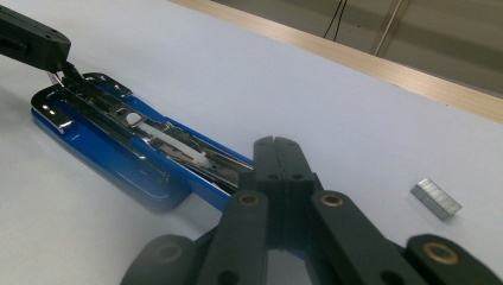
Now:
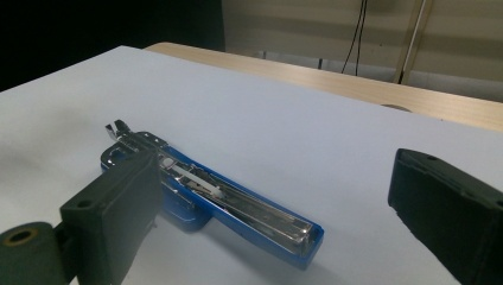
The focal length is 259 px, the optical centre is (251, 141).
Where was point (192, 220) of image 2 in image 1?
[165, 197]
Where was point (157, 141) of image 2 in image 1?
[117, 88]
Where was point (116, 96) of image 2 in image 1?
[61, 26]
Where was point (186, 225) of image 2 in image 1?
[156, 203]
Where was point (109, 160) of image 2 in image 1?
[45, 106]
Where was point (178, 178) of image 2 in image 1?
[147, 140]
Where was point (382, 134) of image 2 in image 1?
[388, 113]
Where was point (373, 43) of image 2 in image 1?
[351, 23]
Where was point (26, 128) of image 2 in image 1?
out of view
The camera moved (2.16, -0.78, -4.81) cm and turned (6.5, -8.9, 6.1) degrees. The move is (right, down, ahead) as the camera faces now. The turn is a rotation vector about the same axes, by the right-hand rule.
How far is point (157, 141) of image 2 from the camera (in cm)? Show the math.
In image 1: (117, 88)
Lens distortion: small
With the camera's turn undone = (117, 88) rotated by (-6.5, 8.9, -6.1) degrees = (163, 132)
Parallax in y = 132 - 141 = -9 px, too small to triangulate
Estimated depth ≈ 25.1 cm
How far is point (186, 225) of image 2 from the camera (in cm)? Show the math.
In image 1: (156, 203)
Lens distortion: small
With the camera's turn undone = (156, 203) rotated by (-6.5, 8.9, -6.1) degrees = (205, 239)
Parallax in x = 205 - 186 = 19 px
Pixels from centre = 205 - 251 = -46 px
Depth = (focal length * move right - pixels from centre * move ahead) / parallax = (259 * 2.16 - (-46) * (-4.81)) / 19 = (559.44 - 221.26) / 19 = 338.18 / 19 = 17.8 cm
